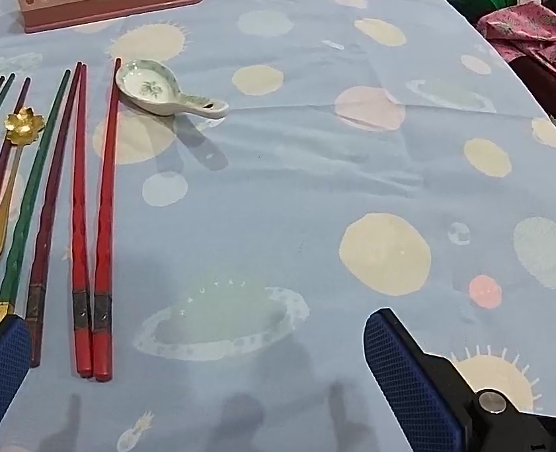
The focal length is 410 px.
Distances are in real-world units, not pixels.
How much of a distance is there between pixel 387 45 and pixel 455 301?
0.731ft

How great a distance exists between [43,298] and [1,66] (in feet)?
0.813

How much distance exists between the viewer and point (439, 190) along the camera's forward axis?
0.224m

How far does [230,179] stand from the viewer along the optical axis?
8.65 inches

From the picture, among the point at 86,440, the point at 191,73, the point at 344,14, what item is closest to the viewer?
the point at 86,440

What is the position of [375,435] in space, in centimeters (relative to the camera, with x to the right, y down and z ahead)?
(4.3, 8.4, 14.8)

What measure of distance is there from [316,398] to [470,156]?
177 millimetres

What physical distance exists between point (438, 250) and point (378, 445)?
0.101m

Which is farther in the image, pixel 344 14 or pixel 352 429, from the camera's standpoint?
pixel 344 14

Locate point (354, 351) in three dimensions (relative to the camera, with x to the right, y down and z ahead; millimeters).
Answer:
(34, 53, 169)

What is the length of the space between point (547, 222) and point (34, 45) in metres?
0.434

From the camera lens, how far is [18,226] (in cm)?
18.6

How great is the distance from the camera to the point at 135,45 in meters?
0.296

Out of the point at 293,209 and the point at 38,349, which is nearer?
the point at 38,349

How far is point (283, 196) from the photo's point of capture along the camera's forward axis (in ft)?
0.704

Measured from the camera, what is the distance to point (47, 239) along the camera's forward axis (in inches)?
7.31

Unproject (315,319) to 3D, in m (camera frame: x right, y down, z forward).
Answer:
(0.017, 0.041, 0.176)

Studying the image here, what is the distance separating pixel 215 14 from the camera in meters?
0.327

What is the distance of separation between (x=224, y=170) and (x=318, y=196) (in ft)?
0.176

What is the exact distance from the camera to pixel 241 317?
0.175 metres

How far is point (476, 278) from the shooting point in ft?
0.631

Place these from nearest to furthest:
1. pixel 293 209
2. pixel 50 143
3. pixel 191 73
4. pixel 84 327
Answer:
1. pixel 84 327
2. pixel 293 209
3. pixel 50 143
4. pixel 191 73

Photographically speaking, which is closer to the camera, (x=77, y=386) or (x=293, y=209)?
(x=77, y=386)
